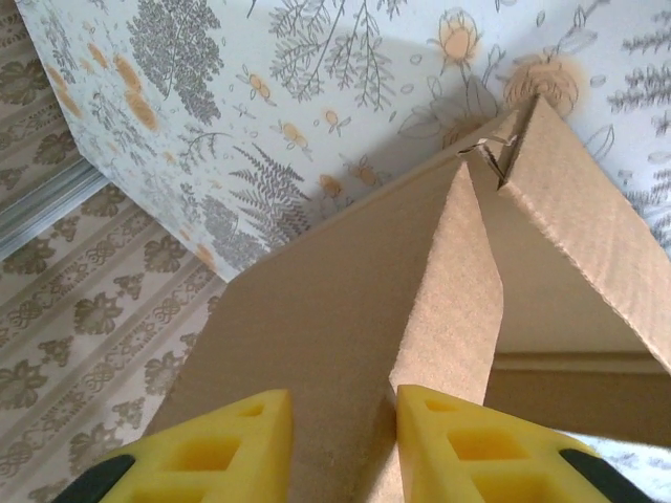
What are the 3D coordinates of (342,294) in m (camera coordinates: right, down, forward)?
(0.001, 0.016, 0.153)

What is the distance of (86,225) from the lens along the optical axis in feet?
2.185

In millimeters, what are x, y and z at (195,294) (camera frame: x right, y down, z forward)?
(-242, 74, 692)

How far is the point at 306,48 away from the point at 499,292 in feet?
0.507

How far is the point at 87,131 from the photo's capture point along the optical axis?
0.523 m

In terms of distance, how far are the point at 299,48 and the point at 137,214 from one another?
1.920 ft

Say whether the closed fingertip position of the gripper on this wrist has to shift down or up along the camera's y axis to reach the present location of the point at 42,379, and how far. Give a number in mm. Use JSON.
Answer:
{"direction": "down", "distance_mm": 150}

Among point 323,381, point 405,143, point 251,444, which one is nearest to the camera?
point 251,444

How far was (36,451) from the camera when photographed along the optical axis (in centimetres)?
55.5

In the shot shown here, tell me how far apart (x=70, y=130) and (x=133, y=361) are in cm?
35.0

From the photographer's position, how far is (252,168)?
0.334 m

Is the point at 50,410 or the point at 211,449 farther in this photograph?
the point at 50,410

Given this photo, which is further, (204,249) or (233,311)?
(204,249)

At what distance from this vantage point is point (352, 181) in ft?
0.879

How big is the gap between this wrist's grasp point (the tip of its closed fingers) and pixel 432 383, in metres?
0.037

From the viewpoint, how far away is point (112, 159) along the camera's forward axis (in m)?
0.543

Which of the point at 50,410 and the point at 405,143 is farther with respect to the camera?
the point at 50,410

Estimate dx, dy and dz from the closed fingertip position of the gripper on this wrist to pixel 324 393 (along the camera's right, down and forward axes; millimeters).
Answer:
(-5, 8, 31)

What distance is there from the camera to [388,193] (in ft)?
0.570

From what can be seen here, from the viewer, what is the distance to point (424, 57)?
0.577ft

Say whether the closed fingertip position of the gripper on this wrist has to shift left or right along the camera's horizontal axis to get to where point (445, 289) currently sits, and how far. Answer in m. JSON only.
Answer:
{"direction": "right", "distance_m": 0.032}

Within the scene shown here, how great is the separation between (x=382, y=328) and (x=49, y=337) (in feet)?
2.171

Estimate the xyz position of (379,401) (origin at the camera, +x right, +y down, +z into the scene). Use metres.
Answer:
(0.010, 0.038, 0.104)

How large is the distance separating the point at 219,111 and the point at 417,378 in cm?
26.0

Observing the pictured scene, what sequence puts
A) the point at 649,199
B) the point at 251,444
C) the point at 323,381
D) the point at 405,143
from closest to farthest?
the point at 251,444, the point at 323,381, the point at 649,199, the point at 405,143

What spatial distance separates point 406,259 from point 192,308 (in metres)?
0.619

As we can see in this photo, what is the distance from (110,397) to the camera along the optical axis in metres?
0.604
